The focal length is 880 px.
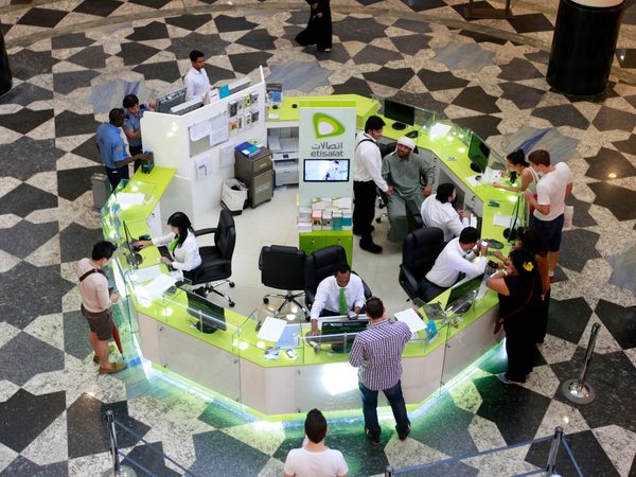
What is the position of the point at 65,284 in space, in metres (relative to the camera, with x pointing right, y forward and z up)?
(-2.40, 8.37, -0.44)

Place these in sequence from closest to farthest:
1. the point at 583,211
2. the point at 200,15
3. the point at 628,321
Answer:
the point at 628,321, the point at 583,211, the point at 200,15

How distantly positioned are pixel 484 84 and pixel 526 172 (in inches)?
162

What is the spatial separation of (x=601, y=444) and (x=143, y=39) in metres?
8.84

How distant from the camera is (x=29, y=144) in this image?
1040 centimetres

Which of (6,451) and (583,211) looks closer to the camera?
(6,451)

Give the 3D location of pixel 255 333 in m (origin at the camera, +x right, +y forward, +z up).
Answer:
(-0.48, 6.75, -0.73)

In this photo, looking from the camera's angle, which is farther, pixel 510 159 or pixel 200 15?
pixel 200 15

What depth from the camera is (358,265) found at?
8.72 m

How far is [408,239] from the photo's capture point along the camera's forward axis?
24.8 ft

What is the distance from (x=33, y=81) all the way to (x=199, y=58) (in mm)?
3315

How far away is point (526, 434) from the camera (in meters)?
6.96

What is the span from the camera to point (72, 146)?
10387 millimetres

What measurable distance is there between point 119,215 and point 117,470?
2.51 metres

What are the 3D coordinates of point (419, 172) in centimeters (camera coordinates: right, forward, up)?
(101, 874, 66)

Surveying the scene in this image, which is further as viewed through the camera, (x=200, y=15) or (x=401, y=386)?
(x=200, y=15)

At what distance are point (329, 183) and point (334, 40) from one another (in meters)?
5.22

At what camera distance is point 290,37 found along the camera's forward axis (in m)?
12.9

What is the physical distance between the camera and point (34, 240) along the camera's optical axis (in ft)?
29.3

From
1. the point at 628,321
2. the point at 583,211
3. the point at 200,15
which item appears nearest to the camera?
the point at 628,321

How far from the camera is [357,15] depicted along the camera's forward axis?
13.6 metres

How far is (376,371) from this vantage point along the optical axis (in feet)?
20.3

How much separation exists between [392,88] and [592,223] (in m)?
3.60
